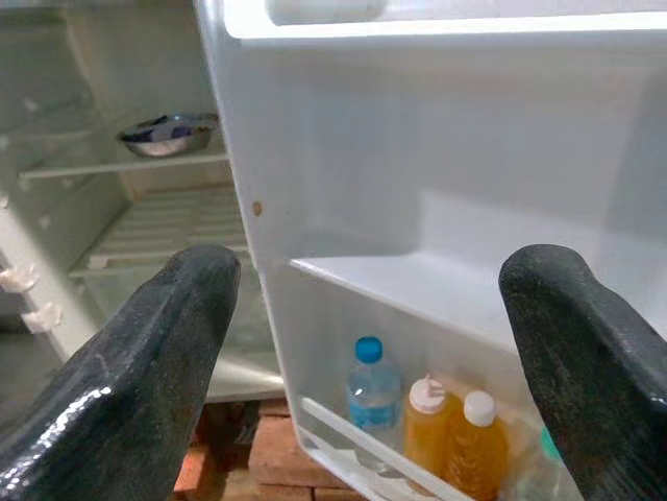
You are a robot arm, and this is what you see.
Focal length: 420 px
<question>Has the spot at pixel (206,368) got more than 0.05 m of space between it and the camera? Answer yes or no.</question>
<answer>yes</answer>
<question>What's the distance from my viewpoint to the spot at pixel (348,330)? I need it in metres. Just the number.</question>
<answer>0.506</answer>
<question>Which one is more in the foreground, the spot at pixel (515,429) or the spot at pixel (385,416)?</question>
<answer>spot at pixel (515,429)</answer>
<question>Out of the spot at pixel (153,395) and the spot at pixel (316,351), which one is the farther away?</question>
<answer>spot at pixel (316,351)</answer>
